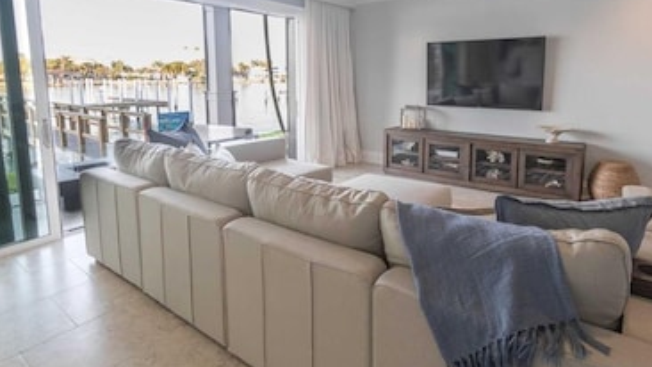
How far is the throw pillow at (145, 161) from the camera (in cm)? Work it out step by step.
Edge pixels: (112, 156), (164, 165)
Actual size ≈ 32.5 cm
Size in the image = sqrt((164 - 112)^2 + (165 - 156)^2) = 53 px
Focal length ≈ 410 px
Depth = focal length * actual size / size in the image = 410 * 32.5 / 53 = 251.4 cm
